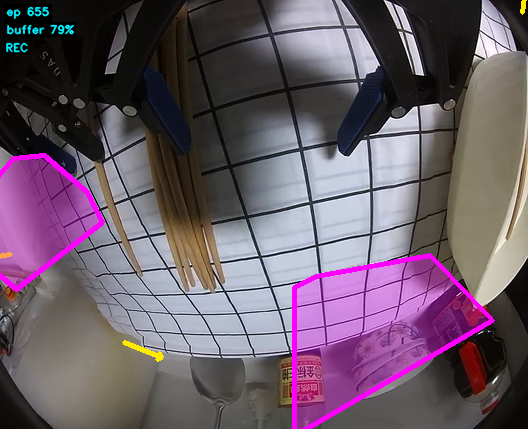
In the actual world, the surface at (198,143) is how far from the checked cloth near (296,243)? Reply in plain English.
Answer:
My estimate is 10.4 centimetres.
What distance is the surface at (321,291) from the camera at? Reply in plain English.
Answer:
That's 18.4 centimetres.
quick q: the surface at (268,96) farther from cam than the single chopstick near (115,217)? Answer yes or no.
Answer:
no
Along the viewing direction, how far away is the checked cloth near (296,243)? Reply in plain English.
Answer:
The depth is 15.7 centimetres.
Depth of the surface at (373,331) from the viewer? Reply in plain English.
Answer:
It's roughly 20.3 centimetres from the lens.
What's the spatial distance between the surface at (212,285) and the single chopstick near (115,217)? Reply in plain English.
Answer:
~11.4 centimetres
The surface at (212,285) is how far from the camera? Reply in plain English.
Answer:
About 18.0 centimetres from the camera.
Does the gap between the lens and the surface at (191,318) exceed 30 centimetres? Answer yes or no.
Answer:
no
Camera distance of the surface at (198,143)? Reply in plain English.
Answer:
I'd estimate 12.3 centimetres.
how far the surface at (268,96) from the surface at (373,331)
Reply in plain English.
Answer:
The distance is about 28.6 centimetres.
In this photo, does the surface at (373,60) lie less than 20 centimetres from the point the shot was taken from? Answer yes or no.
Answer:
yes
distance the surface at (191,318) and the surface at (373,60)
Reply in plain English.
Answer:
30.8 centimetres or so.
